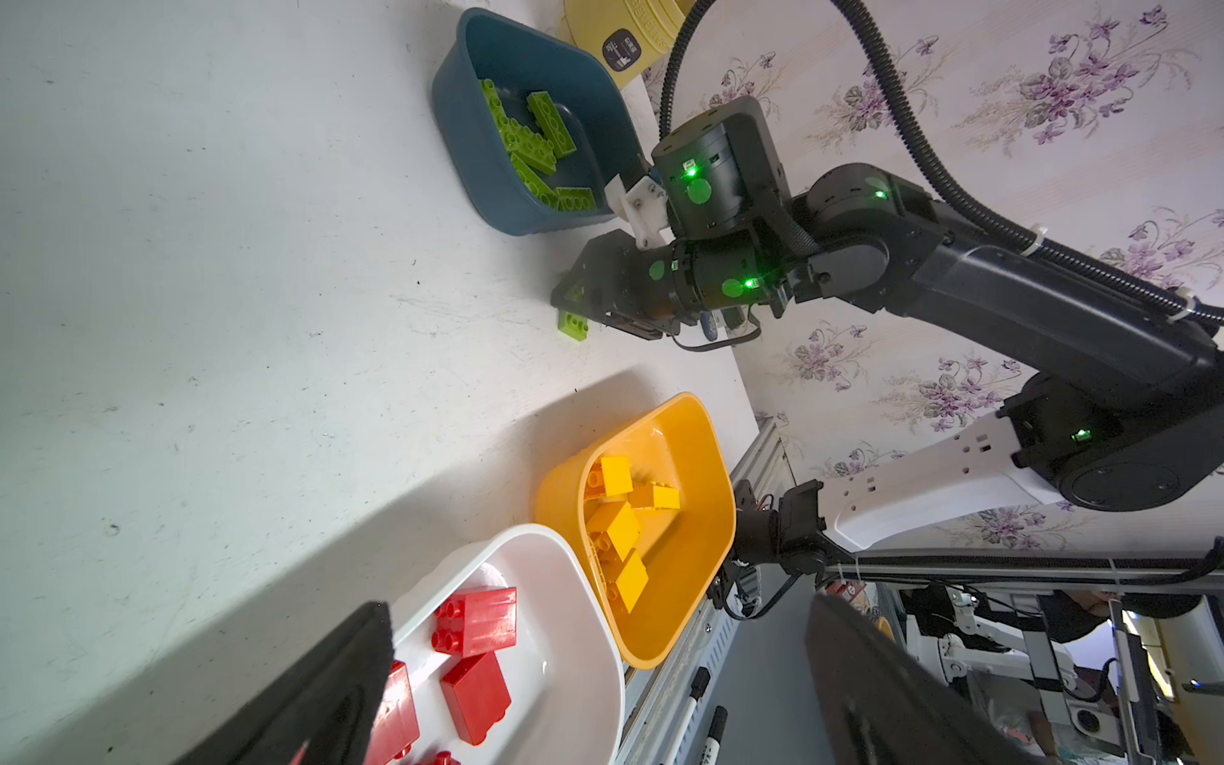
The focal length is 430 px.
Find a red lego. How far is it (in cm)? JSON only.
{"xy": [478, 617], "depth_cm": 26.1}
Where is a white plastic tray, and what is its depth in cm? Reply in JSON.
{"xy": [563, 662], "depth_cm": 31.8}
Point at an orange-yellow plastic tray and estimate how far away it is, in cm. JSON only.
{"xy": [669, 444], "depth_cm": 50.5}
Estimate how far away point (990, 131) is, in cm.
59.0
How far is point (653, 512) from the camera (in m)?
0.472
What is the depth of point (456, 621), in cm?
25.8
